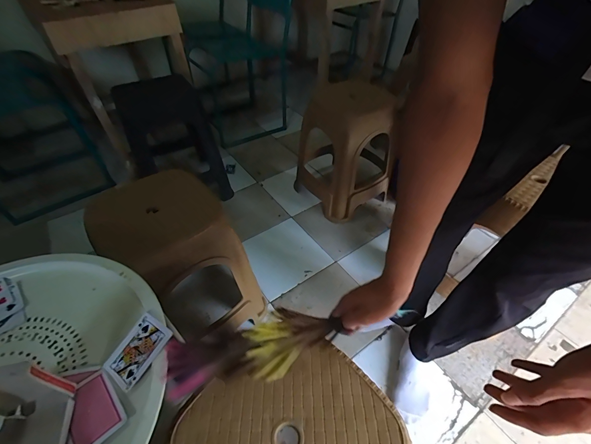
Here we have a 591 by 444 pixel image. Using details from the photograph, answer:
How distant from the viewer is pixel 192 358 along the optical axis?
39.4cm

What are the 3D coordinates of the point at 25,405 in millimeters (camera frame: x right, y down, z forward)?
(-333, 226, 360)

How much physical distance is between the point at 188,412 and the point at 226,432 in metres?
0.06

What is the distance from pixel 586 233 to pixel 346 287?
70.2cm

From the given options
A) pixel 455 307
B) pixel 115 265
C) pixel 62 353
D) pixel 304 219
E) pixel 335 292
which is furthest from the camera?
pixel 304 219

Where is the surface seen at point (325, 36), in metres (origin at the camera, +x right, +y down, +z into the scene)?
(0.156, -0.955, 1.504)

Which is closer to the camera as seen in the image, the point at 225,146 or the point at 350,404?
the point at 350,404

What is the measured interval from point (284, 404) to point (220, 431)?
0.293 ft

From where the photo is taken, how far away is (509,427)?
0.76 m

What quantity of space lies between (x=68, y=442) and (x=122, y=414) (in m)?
0.06

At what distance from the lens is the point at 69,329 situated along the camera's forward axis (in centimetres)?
43.4

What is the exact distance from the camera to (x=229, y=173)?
1441 mm

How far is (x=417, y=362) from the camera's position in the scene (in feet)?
2.63

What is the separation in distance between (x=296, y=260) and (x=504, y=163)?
2.541 ft

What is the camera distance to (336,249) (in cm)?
114.4

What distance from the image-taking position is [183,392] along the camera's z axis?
1.248 ft

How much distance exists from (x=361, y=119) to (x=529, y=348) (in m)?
0.89

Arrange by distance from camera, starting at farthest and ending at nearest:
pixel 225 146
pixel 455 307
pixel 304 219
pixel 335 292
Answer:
1. pixel 225 146
2. pixel 304 219
3. pixel 335 292
4. pixel 455 307

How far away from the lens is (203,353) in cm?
40.0

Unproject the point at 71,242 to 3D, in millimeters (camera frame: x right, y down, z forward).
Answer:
(-908, 84, 1185)

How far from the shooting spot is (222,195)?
1316 millimetres

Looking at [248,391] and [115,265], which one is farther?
[115,265]

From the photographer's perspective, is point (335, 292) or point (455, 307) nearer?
point (455, 307)
